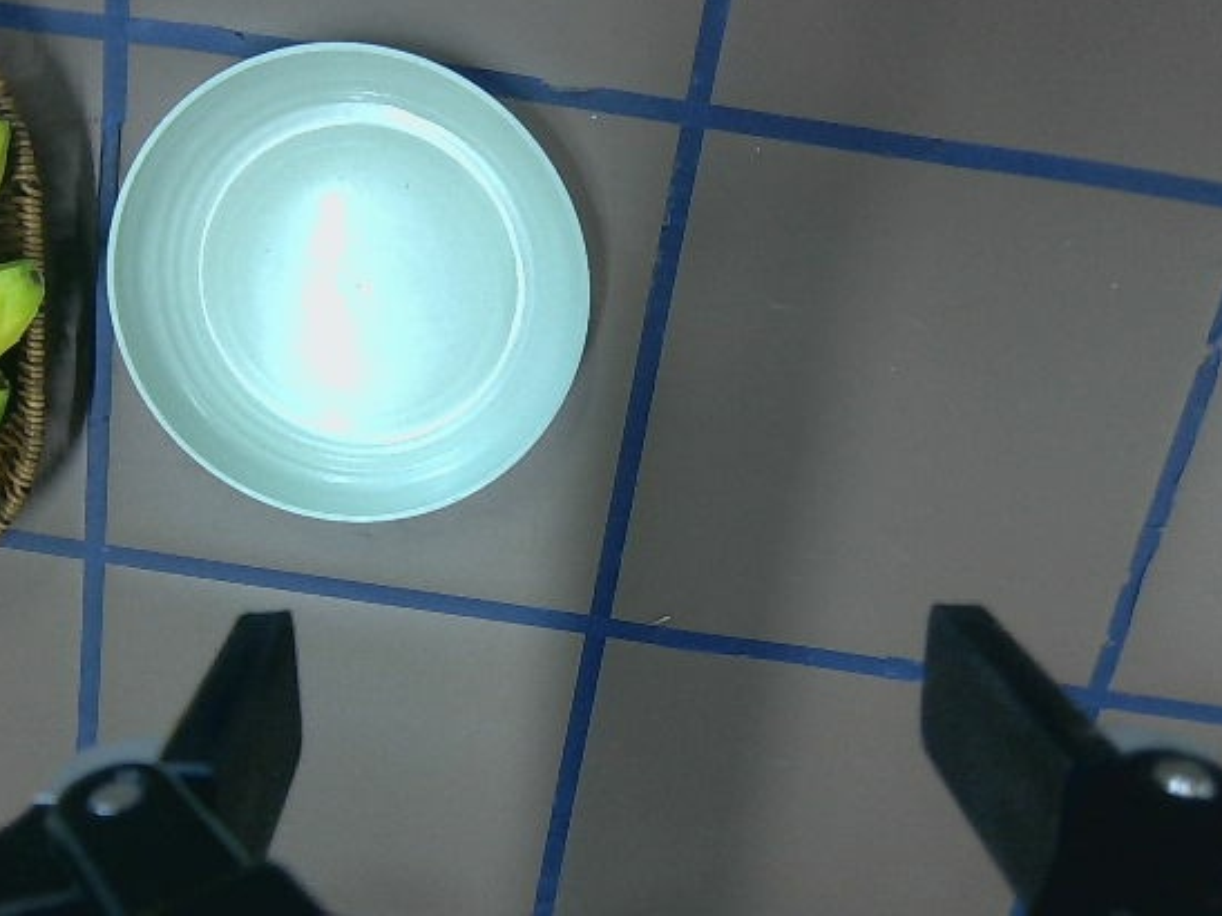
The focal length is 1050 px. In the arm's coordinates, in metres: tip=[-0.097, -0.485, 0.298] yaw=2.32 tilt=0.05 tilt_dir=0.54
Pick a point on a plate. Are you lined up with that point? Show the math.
Plate: pixel (349, 278)
Where the gripper would land: (583, 299)
Gap right in the image ≈ -0.099 m
Gap up in the image ≈ 0.008 m
Image right, in the arm's axes = (cos(yaw), sin(yaw)) = (cos(2.32), sin(2.32)) = (-0.681, 0.732)
Image up, in the arm's axes = (-sin(yaw), cos(yaw)) = (-0.732, -0.681)
Move = gap right × image right + gap up × image up = -0.099 × (-0.681, 0.732) + 0.008 × (-0.732, -0.681) = (0.062, -0.078) m
Goal = tip + move = (-0.097, -0.485) + (0.062, -0.078) = (-0.035, -0.563) m
Length of the move = √(0.062² + (-0.078)²) = 0.100 m
Lined up (within 0.02 m)? 0.100 ≥ 0.02, so no
